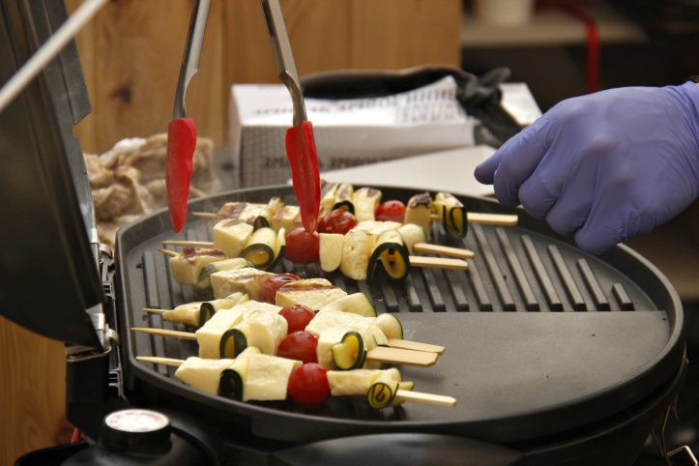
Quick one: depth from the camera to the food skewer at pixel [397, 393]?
Approximately 89.4 cm
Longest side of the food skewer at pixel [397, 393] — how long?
Approximately 21.9 cm
